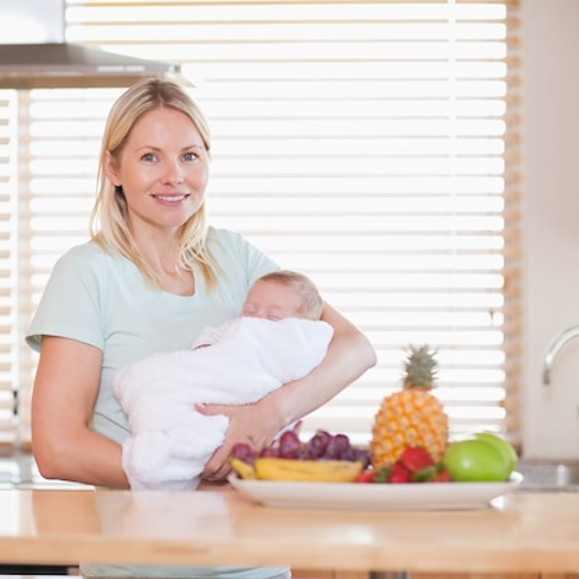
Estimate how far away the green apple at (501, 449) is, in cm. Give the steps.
Endpoints: (478, 432), (514, 470)
Physical span ≈ 6.8 cm
Apparent span = sqrt((514 - 478)^2 + (470 - 432)^2) = 52 px
Focal length ≈ 1750 px
Distance from the camera = focal length * physical span / apparent span = 1750 * 6.8 / 52 = 228.8 cm
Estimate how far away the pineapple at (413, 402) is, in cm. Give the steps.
Endpoints: (425, 345), (376, 468)
Physical span ≈ 17.3 cm
Apparent span = sqrt((425 - 376)^2 + (468 - 345)^2) = 132 px
Distance from the camera = focal length * physical span / apparent span = 1750 * 17.3 / 132 = 229.4 cm
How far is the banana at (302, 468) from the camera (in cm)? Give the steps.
Endpoints: (253, 467), (361, 472)
Physical span ≈ 13.8 cm
Apparent span = sqrt((361 - 253)^2 + (472 - 467)^2) = 108 px
Distance from the camera = focal length * physical span / apparent span = 1750 * 13.8 / 108 = 223.6 cm
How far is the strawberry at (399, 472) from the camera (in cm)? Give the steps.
Endpoints: (388, 477), (411, 477)
Physical span ≈ 2.9 cm
Apparent span = 411 - 388 = 23 px
Distance from the camera = focal length * physical span / apparent span = 1750 * 2.9 / 23 = 220.7 cm
